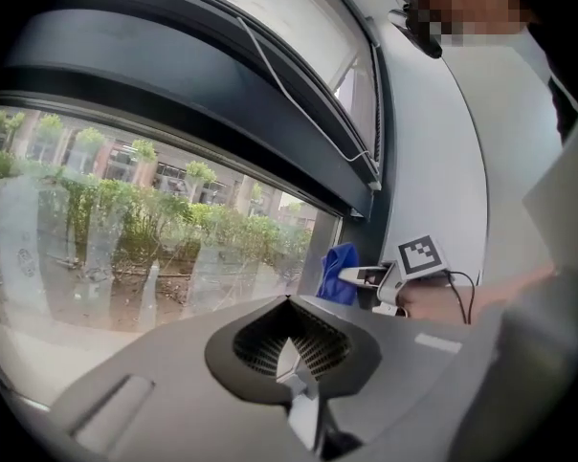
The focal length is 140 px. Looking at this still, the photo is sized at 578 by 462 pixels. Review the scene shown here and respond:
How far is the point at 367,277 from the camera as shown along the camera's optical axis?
0.231 meters

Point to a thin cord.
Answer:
(291, 99)

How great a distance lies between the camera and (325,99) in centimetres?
13.3

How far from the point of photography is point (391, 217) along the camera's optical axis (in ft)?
1.108

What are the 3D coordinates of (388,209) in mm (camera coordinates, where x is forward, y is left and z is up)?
(320, -248, 52)

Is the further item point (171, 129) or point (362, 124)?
point (362, 124)

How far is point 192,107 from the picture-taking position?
0.073 meters

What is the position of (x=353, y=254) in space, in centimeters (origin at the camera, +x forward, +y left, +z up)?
(29.5, -13.9, -5.2)

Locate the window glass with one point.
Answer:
[129,242]

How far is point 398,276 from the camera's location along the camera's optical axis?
0.602 ft

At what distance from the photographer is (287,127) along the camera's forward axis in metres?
0.127

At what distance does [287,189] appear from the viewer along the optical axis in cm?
24.9

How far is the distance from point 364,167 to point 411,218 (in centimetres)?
19.8

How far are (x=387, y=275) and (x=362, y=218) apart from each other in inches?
7.49

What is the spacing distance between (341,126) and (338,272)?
266 mm

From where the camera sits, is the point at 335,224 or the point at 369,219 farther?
the point at 335,224

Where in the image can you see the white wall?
[435,157]

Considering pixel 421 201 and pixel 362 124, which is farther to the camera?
pixel 362 124

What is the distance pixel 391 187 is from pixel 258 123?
356 millimetres

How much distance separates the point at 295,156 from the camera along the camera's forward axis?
0.469 ft
